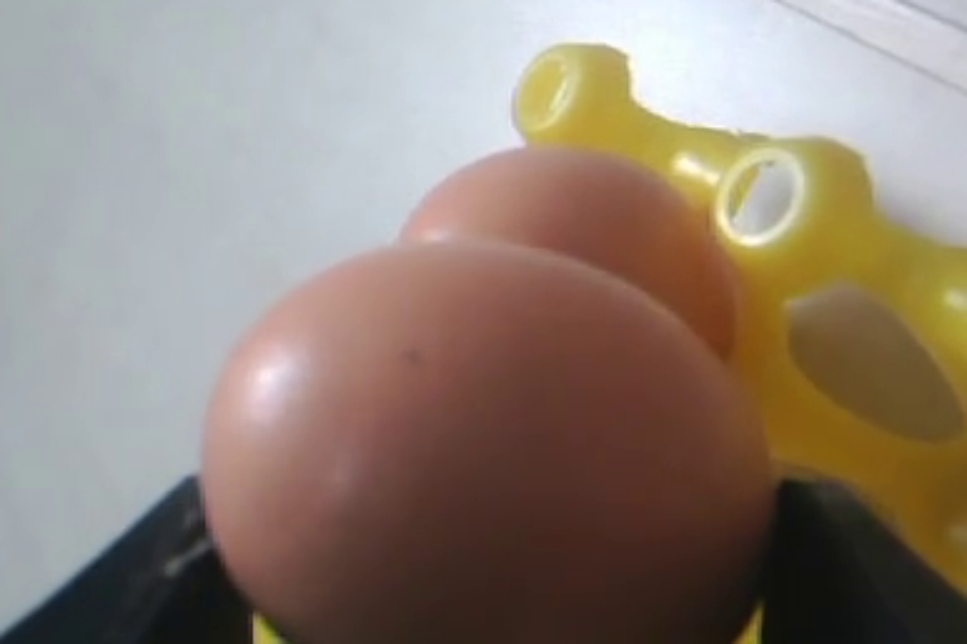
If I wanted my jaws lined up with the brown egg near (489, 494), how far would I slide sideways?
0.2 cm left
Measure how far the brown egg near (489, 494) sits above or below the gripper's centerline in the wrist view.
2.5 cm up
